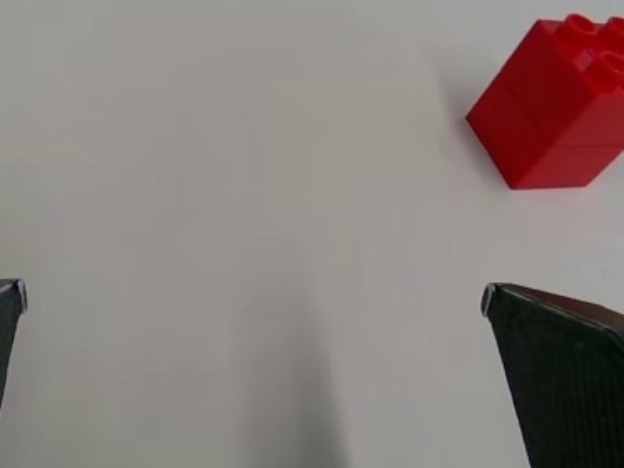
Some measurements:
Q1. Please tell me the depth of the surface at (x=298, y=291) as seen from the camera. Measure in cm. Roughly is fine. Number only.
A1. 15

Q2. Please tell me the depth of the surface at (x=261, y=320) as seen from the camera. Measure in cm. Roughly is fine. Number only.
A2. 14

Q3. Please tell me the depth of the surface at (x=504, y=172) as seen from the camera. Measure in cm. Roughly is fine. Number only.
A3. 21

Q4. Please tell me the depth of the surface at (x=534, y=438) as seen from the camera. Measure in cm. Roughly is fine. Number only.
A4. 9

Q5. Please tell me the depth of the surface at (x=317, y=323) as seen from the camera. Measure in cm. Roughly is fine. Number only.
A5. 15

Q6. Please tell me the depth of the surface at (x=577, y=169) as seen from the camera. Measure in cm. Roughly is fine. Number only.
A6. 21

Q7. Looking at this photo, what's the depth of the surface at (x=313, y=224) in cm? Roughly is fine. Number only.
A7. 17

